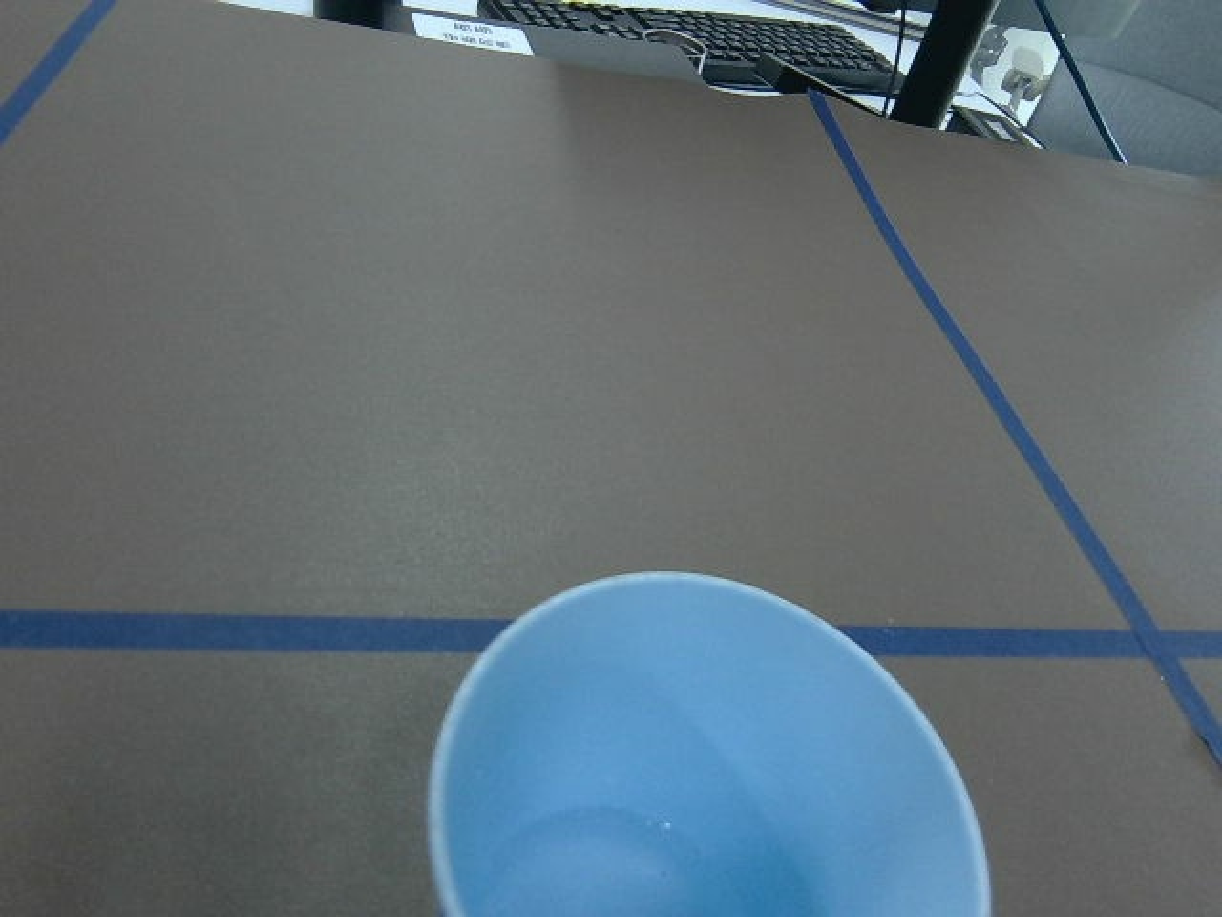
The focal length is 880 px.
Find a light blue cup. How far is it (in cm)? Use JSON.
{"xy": [673, 744], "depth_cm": 17.0}
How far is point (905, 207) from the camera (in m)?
0.477
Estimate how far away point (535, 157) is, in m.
0.422
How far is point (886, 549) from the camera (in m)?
0.284
